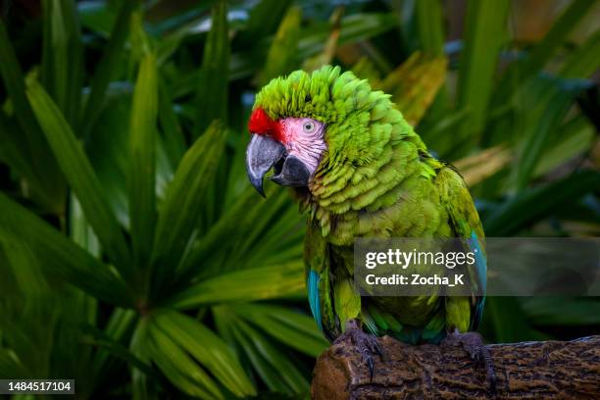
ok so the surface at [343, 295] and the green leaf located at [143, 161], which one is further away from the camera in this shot green leaf located at [143, 161]
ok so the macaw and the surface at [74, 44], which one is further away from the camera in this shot surface at [74, 44]
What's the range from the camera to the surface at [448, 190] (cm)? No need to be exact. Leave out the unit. 108
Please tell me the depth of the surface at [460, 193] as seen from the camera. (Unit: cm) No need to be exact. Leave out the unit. 109
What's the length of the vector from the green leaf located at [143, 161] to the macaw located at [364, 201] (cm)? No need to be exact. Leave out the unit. 40
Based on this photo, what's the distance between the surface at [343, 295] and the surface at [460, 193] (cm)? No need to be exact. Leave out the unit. 17
